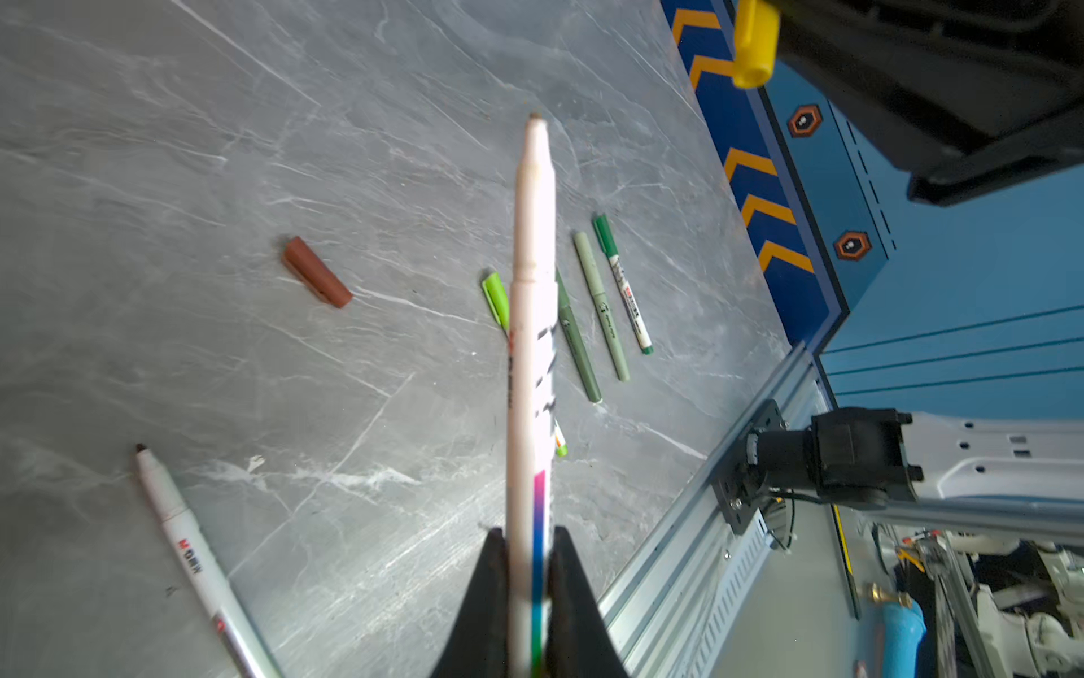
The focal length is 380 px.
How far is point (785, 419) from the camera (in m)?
0.556
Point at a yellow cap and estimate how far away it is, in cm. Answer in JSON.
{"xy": [751, 43], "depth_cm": 11.5}
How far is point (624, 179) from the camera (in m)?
0.441
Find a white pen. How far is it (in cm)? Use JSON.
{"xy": [532, 356], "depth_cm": 7.7}
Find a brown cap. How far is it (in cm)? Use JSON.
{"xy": [302, 262], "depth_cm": 21.0}
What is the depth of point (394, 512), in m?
0.220
